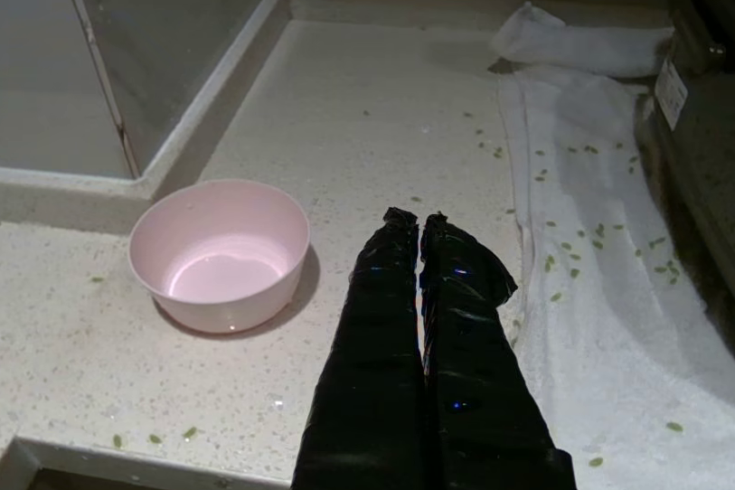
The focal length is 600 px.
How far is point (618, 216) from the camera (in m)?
0.47
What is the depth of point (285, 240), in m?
0.43
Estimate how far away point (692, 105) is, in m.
0.39
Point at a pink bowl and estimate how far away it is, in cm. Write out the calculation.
Pixel: (221, 240)
Edge pixels: (133, 229), (299, 276)
Size in pixels = √((299 - 133)² + (276 - 229)²) = 173 px
Real size ≈ 11.5 cm
Distance = focal length · real size / size in pixels = 600 · 11.5 / 173 = 39.9 cm
